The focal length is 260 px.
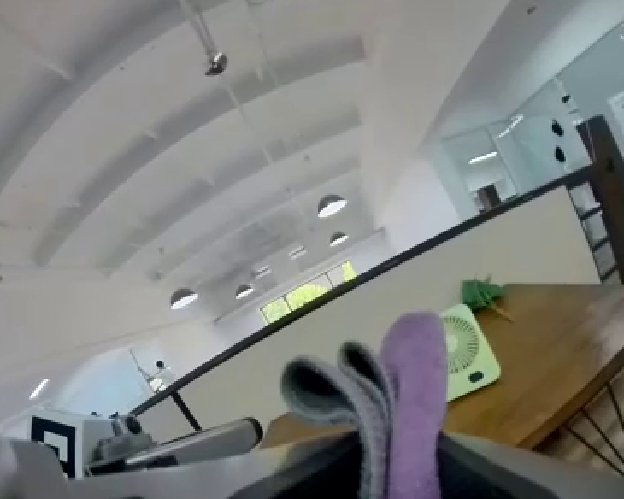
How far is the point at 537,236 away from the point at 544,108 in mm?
3505

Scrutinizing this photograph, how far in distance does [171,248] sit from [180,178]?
1382 millimetres

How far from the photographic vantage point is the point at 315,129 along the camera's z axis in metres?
4.206

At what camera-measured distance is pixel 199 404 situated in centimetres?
83.3

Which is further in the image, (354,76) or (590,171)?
(354,76)

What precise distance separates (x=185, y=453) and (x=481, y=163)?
178.52 inches

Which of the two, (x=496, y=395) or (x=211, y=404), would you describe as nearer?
(x=496, y=395)

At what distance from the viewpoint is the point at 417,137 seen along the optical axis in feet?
9.695

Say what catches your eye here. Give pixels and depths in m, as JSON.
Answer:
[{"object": "cloth", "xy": [402, 410], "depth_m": 0.079}, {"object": "table", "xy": [571, 344], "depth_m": 0.265}, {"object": "fan", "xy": [469, 352], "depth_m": 0.364}]

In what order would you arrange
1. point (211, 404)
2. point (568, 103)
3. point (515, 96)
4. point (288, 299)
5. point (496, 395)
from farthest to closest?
point (288, 299) → point (515, 96) → point (568, 103) → point (211, 404) → point (496, 395)

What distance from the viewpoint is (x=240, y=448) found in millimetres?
164

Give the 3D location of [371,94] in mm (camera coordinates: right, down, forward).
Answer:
(727, -2296, 3589)

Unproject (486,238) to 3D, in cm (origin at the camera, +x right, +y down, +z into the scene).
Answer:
(61.4, -6.4, 79.0)

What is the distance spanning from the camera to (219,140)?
3.677 meters

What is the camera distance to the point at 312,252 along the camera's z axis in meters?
6.025

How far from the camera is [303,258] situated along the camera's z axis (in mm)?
6024

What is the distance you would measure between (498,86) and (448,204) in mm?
1940

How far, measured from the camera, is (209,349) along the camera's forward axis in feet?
18.148
